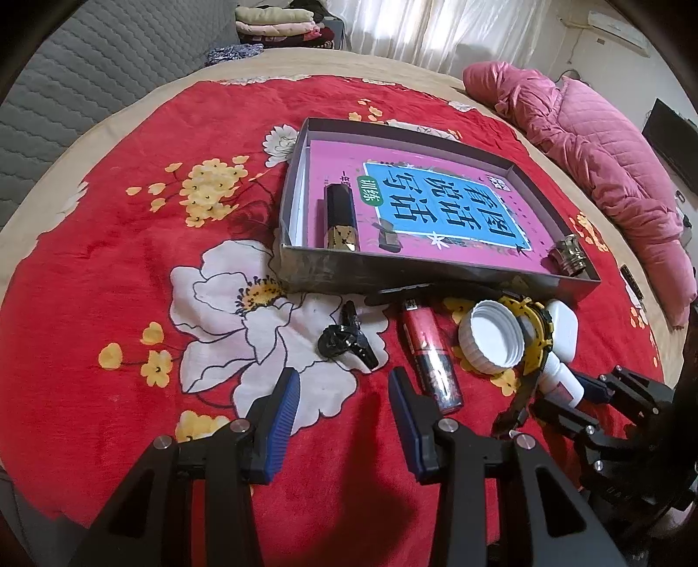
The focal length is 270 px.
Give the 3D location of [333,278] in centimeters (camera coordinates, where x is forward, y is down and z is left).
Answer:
(15.6, -1.5, 0.7)

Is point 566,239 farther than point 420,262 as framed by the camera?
Yes

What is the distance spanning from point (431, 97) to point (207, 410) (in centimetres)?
77.1

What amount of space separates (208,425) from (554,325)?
250 millimetres

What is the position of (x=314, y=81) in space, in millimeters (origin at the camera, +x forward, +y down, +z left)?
(415, -471, 67)

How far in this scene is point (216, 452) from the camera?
0.06 meters

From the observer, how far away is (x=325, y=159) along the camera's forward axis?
24.9 centimetres

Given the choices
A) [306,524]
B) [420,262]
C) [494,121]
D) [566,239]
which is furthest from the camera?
[494,121]

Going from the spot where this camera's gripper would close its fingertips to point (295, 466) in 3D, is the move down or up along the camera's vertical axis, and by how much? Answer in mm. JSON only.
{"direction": "down", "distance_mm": 41}

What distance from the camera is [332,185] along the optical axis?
7.43 inches

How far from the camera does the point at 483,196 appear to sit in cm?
26.4

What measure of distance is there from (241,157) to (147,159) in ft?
0.39

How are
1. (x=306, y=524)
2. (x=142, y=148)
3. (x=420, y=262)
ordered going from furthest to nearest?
(x=142, y=148) > (x=420, y=262) > (x=306, y=524)

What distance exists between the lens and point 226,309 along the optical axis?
5.48 inches

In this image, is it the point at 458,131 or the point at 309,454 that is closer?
the point at 309,454

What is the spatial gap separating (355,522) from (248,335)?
112 millimetres

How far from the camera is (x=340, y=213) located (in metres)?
0.17

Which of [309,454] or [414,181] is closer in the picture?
[309,454]

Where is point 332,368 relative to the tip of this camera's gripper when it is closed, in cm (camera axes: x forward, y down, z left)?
(1.3, 0.0, 0.7)

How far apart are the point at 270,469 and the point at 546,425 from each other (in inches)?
7.00

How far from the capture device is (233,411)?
0.379ft

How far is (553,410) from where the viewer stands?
12.8 cm

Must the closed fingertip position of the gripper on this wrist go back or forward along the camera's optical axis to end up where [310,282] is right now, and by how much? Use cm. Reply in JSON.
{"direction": "forward", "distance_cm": 2.7}

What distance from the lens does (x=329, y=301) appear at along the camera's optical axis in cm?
16.3

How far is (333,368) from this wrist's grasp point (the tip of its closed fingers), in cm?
1.4

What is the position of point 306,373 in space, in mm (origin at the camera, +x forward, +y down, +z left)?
(138, 36, 21)

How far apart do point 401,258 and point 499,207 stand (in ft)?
0.68
